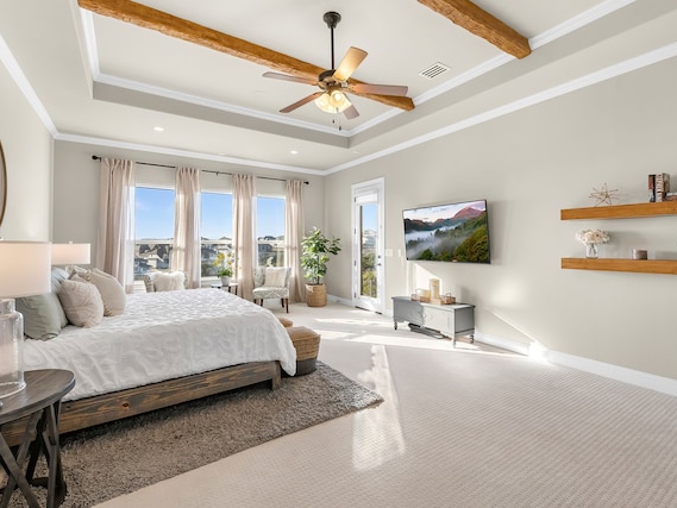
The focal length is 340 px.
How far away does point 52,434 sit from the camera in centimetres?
158

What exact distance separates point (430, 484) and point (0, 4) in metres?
4.14

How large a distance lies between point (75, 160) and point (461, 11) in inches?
223

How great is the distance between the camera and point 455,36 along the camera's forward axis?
3.24 m

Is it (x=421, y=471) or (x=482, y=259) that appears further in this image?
(x=482, y=259)

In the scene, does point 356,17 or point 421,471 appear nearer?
point 421,471

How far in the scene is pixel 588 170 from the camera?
354 cm

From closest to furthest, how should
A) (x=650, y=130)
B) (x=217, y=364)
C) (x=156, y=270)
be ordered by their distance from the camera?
(x=217, y=364) < (x=650, y=130) < (x=156, y=270)

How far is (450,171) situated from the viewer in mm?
4909

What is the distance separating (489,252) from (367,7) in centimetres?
304

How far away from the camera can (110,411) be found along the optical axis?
220 cm

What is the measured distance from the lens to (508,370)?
3.60m

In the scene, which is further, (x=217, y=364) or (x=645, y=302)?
(x=645, y=302)

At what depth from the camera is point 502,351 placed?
13.8 feet

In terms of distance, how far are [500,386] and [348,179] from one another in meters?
4.89

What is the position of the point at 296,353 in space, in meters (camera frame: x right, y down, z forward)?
(-0.40, 0.95, 3.20)

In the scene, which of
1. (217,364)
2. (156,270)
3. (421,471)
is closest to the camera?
(421,471)

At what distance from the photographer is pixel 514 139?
4.14 meters

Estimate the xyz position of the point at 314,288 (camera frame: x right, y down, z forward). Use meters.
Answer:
(-0.50, 0.71, 6.87)

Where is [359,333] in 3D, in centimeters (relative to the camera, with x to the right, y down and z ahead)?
(30, 115, 490)

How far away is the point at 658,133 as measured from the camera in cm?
310

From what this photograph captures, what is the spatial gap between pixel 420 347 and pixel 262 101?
3.83 m

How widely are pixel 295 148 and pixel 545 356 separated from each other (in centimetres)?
464
